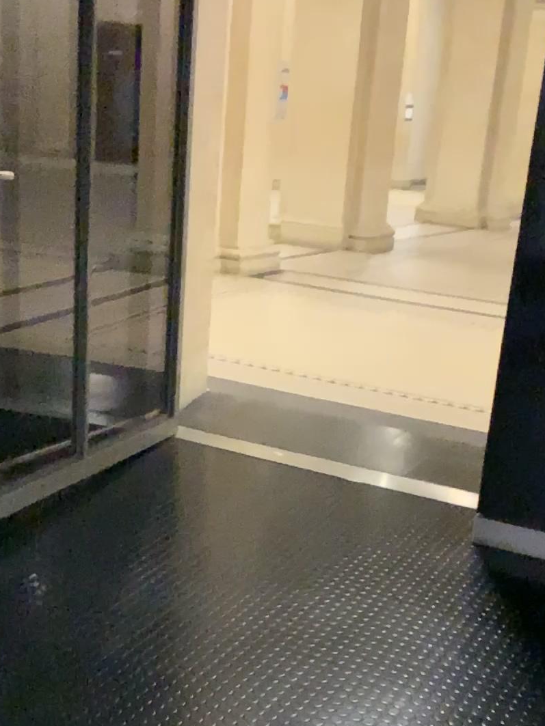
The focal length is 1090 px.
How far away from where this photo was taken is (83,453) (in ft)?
12.3

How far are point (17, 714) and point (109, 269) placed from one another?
1.69 m

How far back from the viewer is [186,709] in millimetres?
2532

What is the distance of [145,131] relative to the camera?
13.0ft

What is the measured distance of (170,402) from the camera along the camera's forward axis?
4368 millimetres

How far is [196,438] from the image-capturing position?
439cm

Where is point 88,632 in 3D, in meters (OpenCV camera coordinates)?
(-0.48, 0.71, 2.84)

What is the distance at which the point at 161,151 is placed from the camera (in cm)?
407

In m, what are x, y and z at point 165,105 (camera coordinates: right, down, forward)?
(-0.38, -0.92, 4.05)

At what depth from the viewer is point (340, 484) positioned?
3.97 metres

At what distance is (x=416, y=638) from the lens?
292 centimetres

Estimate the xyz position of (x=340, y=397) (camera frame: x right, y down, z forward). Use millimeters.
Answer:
(306, 158, 4938)

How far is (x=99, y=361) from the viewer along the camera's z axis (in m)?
3.77
